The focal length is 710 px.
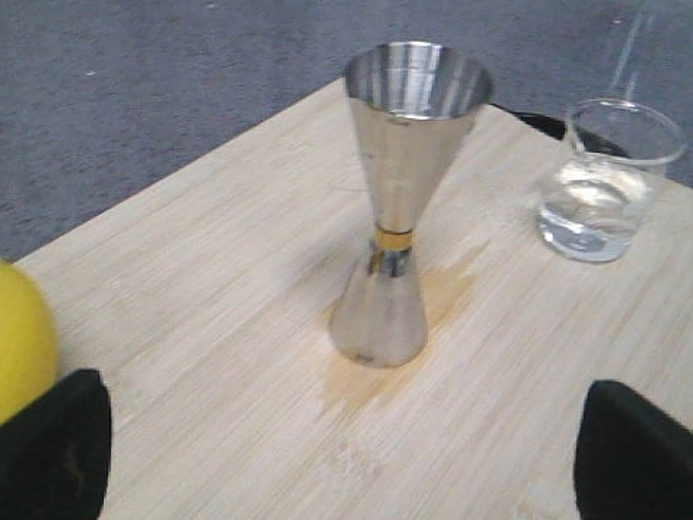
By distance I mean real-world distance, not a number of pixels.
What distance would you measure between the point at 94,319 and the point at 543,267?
0.644ft

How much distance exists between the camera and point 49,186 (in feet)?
1.22

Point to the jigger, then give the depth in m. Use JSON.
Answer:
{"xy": [396, 202], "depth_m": 0.234}

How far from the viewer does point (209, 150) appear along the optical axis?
0.41 meters

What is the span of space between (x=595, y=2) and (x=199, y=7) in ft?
1.10

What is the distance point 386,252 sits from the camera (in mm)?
257

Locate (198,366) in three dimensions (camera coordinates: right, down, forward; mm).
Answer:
(-56, 40, 273)

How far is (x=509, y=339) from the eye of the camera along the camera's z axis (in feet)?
0.97

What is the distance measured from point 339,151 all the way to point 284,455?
18.5 cm

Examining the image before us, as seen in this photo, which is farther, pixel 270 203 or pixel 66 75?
pixel 66 75

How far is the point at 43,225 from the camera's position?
350 mm

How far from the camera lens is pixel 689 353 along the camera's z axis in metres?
0.29

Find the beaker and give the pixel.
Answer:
(605,182)

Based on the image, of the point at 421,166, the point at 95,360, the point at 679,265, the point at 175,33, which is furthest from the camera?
the point at 175,33

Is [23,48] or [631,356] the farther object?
[23,48]

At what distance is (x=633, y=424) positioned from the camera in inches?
3.73

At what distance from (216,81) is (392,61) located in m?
0.26

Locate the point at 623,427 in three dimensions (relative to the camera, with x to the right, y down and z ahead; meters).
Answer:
(0.037, 0.022, 0.097)

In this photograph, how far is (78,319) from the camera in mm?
285
